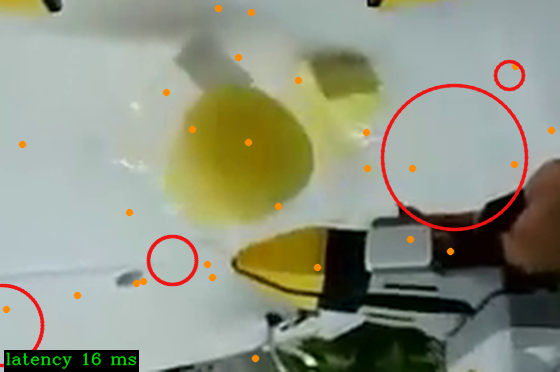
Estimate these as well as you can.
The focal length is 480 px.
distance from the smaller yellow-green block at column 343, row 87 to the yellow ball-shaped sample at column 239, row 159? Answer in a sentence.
The actual distance between the smaller yellow-green block at column 343, row 87 and the yellow ball-shaped sample at column 239, row 159 is close to 15.3 cm.
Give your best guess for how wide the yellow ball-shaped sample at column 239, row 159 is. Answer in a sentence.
Measured across, the yellow ball-shaped sample at column 239, row 159 comes to 8.4 cm.
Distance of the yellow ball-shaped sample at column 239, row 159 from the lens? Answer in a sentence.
In this image, the depth of the yellow ball-shaped sample at column 239, row 159 is roughly 25.1 cm.
